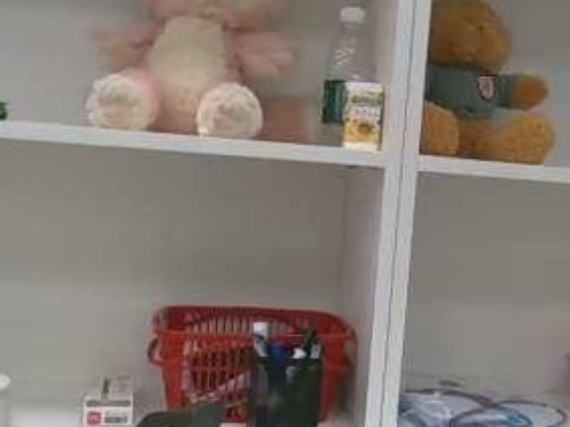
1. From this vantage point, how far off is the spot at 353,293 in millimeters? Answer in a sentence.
The distance between the lens and the spot at 353,293 is 1039 mm.
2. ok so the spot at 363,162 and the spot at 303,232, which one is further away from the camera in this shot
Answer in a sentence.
Given the spot at 363,162 and the spot at 303,232, the farther one from the lens is the spot at 303,232.
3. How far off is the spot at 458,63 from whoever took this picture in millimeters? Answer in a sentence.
The spot at 458,63 appears at a camera distance of 1058 mm.
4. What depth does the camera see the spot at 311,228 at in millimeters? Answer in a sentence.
The z-distance from the camera to the spot at 311,228 is 1142 mm.
